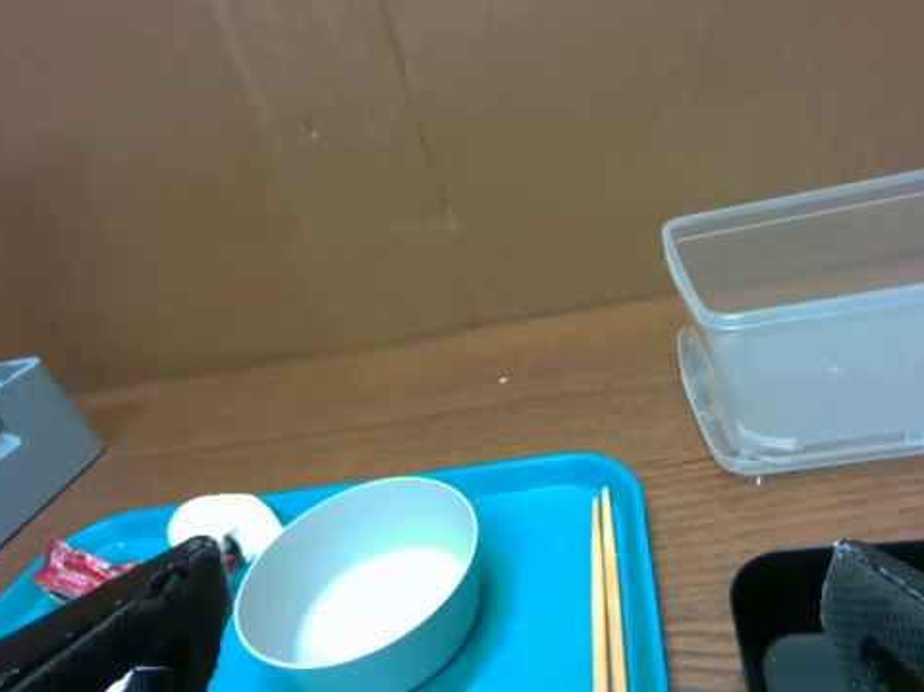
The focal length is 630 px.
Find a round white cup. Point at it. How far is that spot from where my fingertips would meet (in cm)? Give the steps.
Where the fingertips would meet: pixel (521, 572), depth: about 9.5 cm
Round white cup: pixel (359, 586), depth: about 34.8 cm
Forward = object depth - fingertip depth = 34.8 - 9.5 = 25.3 cm
Right of the fingertips: about -9.1 cm
Down from the fingertips: about 10.2 cm
Straight-line distance = sqrt(forward^2 + right^2 + down^2) = sqrt(25.3^2 + (-9.1)^2 + 10.2^2) = 28.8 cm
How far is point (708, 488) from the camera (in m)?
0.370
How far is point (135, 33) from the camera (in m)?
0.552
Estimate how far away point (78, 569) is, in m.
0.381
